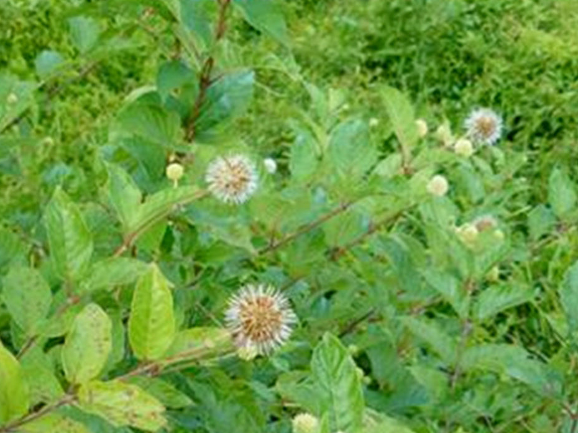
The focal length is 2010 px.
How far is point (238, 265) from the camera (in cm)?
126.6
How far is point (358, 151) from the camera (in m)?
1.160
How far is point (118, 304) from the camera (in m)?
1.109
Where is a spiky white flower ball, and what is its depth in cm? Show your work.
Location: (259, 318)
Endpoints: (229, 302), (289, 334)
Size in pixels = sqrt((289 - 229)**2 + (334 - 302)**2) = 68 px
Physical size ~ 3.4 cm
Distance from the camera = focal length * physical size / size in pixels = 2010 * 3.4 / 68 = 100.5 cm
